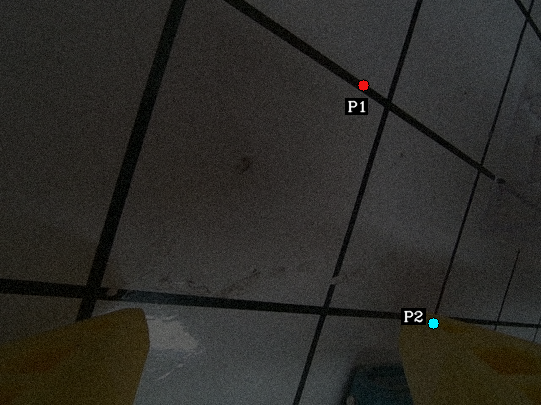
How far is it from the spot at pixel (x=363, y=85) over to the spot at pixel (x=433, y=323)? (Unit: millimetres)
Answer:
103
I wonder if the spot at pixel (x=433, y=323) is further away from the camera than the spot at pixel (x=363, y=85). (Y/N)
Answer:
N
